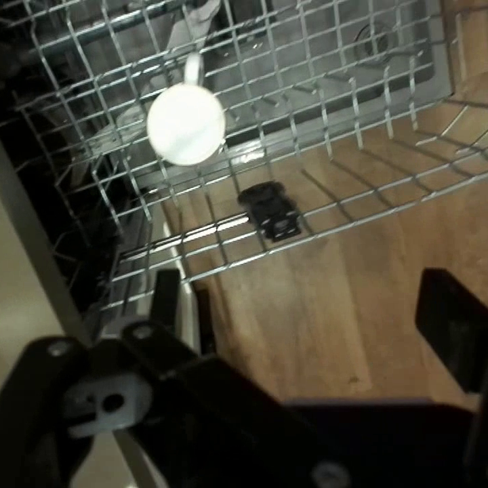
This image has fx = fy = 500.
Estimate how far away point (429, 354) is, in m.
1.513
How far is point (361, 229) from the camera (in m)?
1.351
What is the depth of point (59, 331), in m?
0.340
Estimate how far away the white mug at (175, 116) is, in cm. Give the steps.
Physical span ≈ 7.9 cm
Opposite edges: (147, 128), (217, 99)
Span in pixels = √((217 − 147)² + (128 − 99)²) = 76 px
Depth = focal length × physical span ÷ span in pixels = 500 × 7.9 ÷ 76 = 52.0 cm
